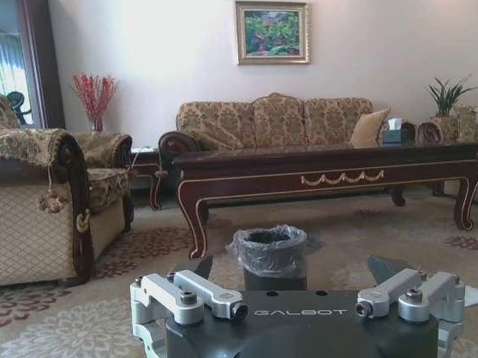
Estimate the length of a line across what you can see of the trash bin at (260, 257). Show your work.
Actual span ≈ 22.7 cm
Edges: (236, 257), (305, 257)
Span in the image = 305 − 236 = 69 px
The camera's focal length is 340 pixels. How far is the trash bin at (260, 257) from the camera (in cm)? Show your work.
Distance = focal length × actual span ÷ span in the image = 340 × 22.7 ÷ 69 = 111.9 cm
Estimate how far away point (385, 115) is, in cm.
311.9
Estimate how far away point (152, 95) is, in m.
3.549
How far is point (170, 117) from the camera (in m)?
3.612
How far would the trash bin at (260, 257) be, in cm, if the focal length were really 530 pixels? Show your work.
Distance = focal length × actual span ÷ span in the image = 530 × 22.7 ÷ 69 = 174.4 cm
